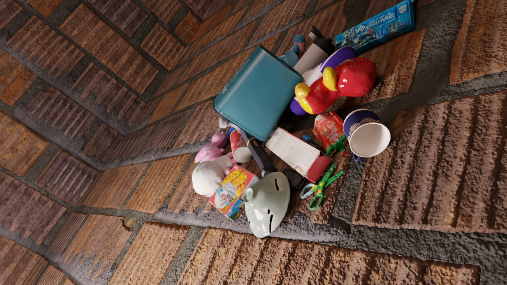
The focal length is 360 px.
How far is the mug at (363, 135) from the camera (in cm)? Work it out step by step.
Edge pixels: (358, 109), (375, 155)
Physical size across the line of sight ≈ 11.1 cm
Size in pixels = √((375 − 358)² + (155 − 109)²) = 49 px
Distance = focal length × physical size ÷ size in pixels = 360 × 11.1 ÷ 49 = 81.6 cm
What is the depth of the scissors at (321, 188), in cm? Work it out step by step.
Edge pixels: (343, 171), (308, 207)
Physical size across the line of sight ≈ 11.8 cm
Size in pixels = √((343 − 308)² + (207 − 171)²) = 50 px
Distance = focal length × physical size ÷ size in pixels = 360 × 11.8 ÷ 50 = 85.0 cm
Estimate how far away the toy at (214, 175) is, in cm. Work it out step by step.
Edge pixels: (231, 152), (199, 194)
Physical size across the line of sight ≈ 17.6 cm
Size in pixels = √((231 − 199)² + (194 − 152)²) = 53 px
Distance = focal length × physical size ÷ size in pixels = 360 × 17.6 ÷ 53 = 119.5 cm
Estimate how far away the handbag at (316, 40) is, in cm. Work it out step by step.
Edge pixels: (314, 25), (301, 57)
Physical size across the line of sight ≈ 11.8 cm
Size in pixels = √((314 − 301)² + (57 − 25)²) = 35 px
Distance = focal length × physical size ÷ size in pixels = 360 × 11.8 ÷ 35 = 121.4 cm
